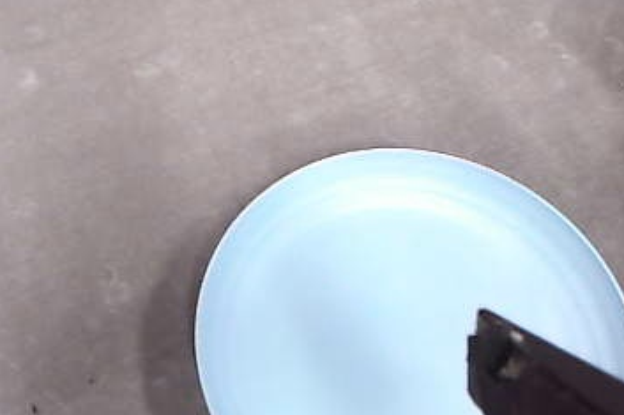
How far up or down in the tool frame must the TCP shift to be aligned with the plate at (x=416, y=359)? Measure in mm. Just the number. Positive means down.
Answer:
144
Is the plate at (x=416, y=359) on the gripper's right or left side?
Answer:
right
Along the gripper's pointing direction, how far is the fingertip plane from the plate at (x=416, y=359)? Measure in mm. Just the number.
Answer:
214
